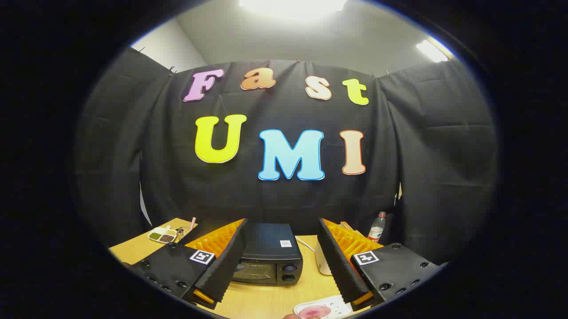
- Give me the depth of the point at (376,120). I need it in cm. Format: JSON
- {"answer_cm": 77.9}
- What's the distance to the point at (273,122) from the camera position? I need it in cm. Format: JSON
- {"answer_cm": 76.7}
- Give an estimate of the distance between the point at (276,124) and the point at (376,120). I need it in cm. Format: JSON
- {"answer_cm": 65.2}
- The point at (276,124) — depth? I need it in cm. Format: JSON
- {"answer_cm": 76.6}
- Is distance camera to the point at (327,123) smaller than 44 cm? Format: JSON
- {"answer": false}
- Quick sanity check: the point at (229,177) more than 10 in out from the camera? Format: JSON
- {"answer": true}
